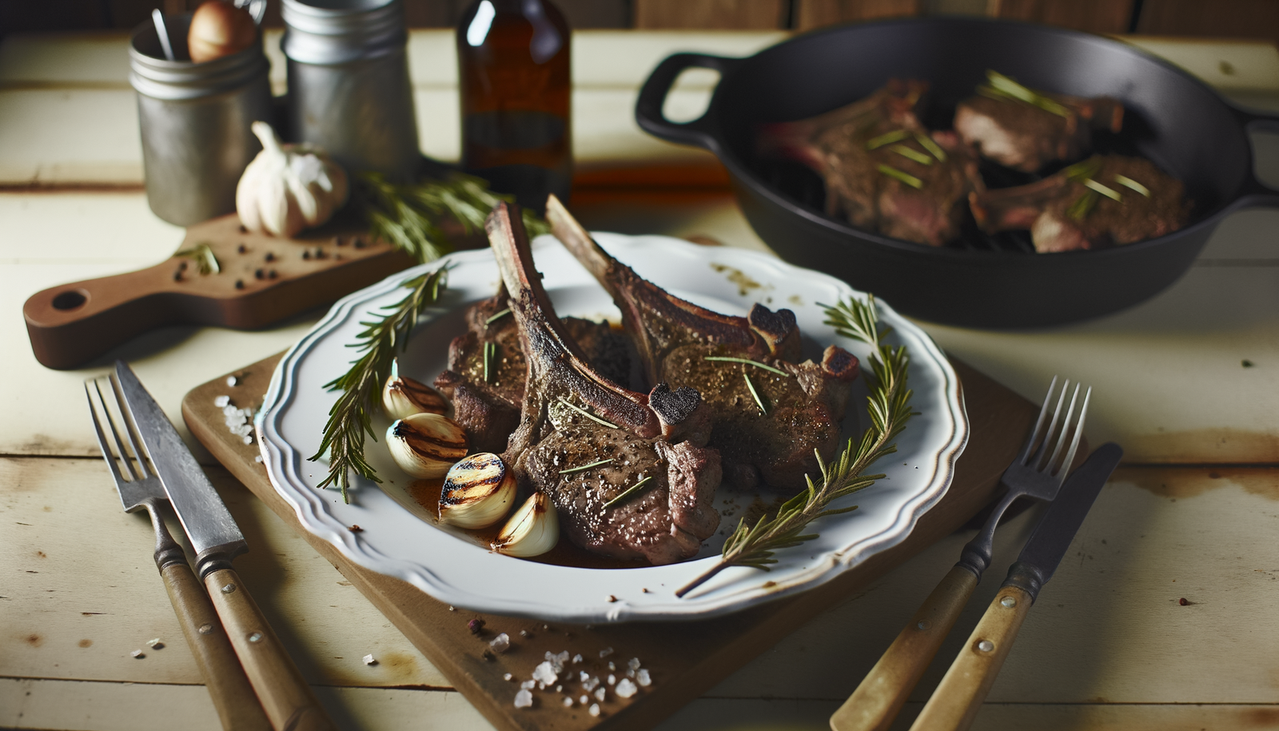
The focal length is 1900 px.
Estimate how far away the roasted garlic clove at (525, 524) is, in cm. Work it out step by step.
Edges: (548, 496), (496, 551)
Physical span ≈ 3.4 cm
Apparent span = √((548 − 496)² + (551 − 496)²) = 76 px
Depth = focal length × physical span ÷ apparent span = 1900 × 3.4 ÷ 76 = 85.0 cm
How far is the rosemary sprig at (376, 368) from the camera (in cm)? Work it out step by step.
Edges: (423, 273), (346, 502)
Physical span ≈ 11.6 cm
Apparent span = √((423 − 346)² + (502 − 273)²) = 242 px
Depth = focal length × physical span ÷ apparent span = 1900 × 11.6 ÷ 242 = 91.1 cm
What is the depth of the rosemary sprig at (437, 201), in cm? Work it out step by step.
Edges: (368, 226), (547, 223)
Physical span ≈ 10.0 cm
Apparent span = √((547 − 368)² + (226 − 223)²) = 179 px
Depth = focal length × physical span ÷ apparent span = 1900 × 10.0 ÷ 179 = 106.1 cm
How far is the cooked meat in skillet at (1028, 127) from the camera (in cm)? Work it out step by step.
Edges: (971, 97), (1117, 132)
Physical span ≈ 8.9 cm
Apparent span = √((1117 − 971)² + (132 − 97)²) = 150 px
Depth = focal length × physical span ÷ apparent span = 1900 × 8.9 ÷ 150 = 112.7 cm
